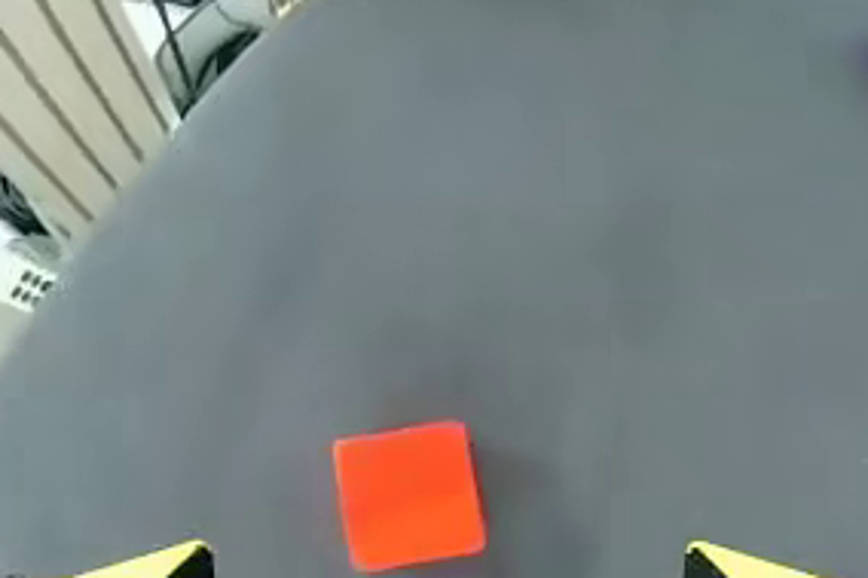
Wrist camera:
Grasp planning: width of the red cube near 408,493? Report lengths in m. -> 0.030
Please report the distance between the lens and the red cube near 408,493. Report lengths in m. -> 0.135
